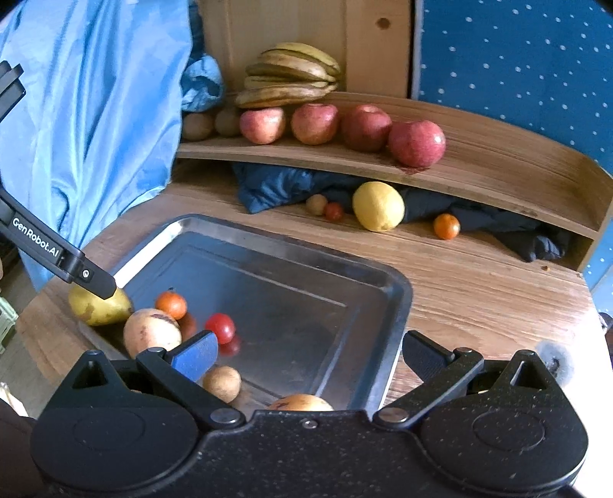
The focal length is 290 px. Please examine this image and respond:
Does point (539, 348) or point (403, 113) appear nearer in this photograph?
point (539, 348)

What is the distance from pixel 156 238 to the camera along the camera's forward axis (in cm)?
31.5

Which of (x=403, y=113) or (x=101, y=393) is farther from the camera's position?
(x=403, y=113)

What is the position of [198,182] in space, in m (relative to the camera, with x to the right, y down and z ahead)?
(-0.194, -0.140, 0.454)

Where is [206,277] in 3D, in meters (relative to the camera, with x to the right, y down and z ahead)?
(-0.109, 0.015, 0.285)

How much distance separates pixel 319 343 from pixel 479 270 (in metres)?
0.197

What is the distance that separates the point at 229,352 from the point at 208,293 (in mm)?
73

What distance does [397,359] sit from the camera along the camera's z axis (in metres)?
0.199

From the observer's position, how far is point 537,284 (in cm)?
25.5

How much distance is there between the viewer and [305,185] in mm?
359

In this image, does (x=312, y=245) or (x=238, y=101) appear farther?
(x=238, y=101)

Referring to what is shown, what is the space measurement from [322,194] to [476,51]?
0.299 meters

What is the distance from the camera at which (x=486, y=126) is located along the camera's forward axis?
1.001 ft

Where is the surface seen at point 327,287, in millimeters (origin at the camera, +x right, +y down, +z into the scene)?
(16, 23, 271)

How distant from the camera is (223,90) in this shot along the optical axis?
1.263ft

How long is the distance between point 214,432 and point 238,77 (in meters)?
0.513

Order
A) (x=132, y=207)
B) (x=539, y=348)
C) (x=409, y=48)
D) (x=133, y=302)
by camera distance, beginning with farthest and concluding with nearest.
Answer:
(x=132, y=207), (x=409, y=48), (x=133, y=302), (x=539, y=348)

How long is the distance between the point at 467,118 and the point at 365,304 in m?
0.292

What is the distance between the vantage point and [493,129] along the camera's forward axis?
302 millimetres

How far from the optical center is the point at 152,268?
296mm

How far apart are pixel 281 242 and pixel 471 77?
335 mm

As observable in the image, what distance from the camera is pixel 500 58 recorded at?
237 millimetres

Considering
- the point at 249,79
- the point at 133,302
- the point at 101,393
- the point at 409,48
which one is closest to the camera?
the point at 101,393
